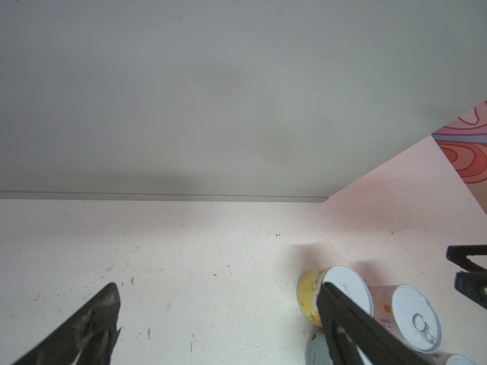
the small can located at (404, 312) approach depth from the gripper tips (inches): 4.3
the small can located at (404, 312) lateral side relative to the gripper: right
Image-frame vertical shift to point the fingers at the small can located at (404, 312): down
